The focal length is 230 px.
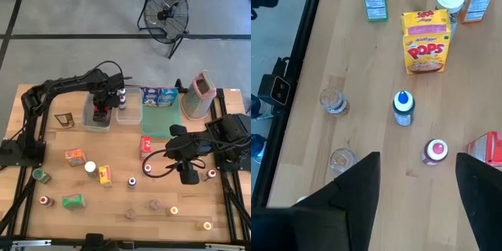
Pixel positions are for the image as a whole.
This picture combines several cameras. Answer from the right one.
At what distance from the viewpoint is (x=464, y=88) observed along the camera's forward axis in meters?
0.414

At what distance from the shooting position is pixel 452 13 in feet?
1.143

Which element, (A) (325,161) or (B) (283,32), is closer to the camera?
(A) (325,161)

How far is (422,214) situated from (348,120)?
0.214m

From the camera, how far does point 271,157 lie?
433 mm

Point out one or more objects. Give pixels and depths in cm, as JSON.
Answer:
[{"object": "pink-capped bottle", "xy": [436, 151], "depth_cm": 30.0}, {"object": "blue-capped bottle", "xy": [403, 108], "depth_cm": 32.8}]

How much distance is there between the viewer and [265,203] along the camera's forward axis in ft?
1.387

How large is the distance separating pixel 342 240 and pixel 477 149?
29.5cm

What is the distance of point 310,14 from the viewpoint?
1.647 feet

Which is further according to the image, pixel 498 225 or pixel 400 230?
pixel 400 230

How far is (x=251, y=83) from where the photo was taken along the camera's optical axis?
1.474 meters

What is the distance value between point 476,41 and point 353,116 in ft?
0.935

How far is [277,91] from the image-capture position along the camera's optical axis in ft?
1.381

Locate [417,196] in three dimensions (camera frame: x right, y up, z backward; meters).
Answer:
(0.070, -0.122, -0.381)

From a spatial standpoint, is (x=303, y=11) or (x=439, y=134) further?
(x=303, y=11)

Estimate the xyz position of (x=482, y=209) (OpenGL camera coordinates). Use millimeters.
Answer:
(37, -30, -76)

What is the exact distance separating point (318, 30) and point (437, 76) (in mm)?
271

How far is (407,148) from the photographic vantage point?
40.4cm
